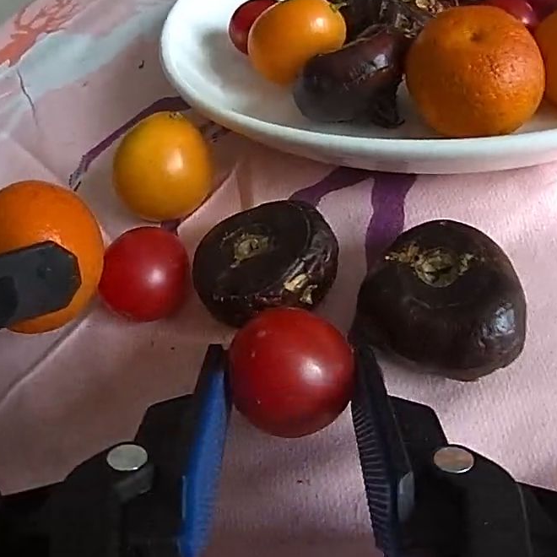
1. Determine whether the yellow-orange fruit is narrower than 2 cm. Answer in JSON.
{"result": false}
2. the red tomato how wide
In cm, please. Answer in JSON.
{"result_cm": 2.7}
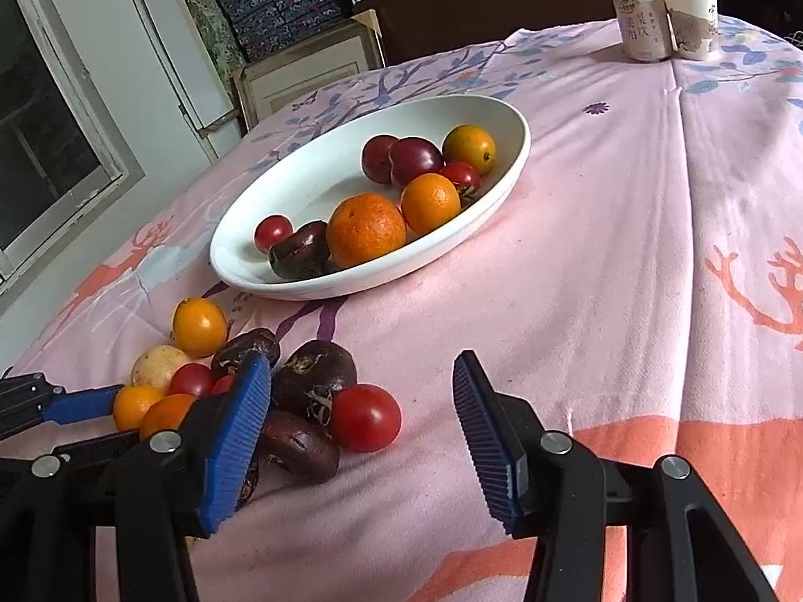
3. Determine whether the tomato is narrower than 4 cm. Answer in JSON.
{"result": true}
